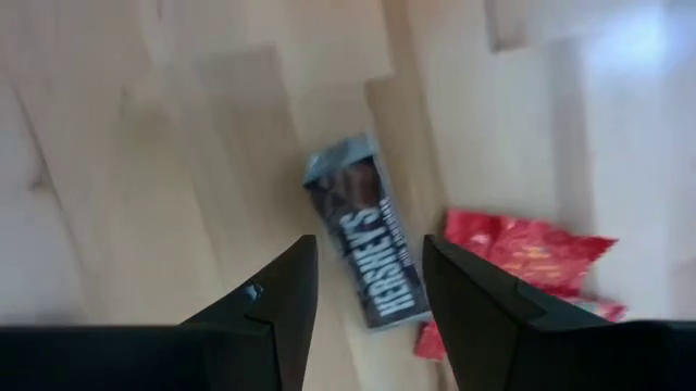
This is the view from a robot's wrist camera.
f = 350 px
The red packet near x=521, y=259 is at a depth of 16.1 cm.
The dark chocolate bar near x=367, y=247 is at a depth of 13.6 cm.
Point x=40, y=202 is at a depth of 12.5 cm.
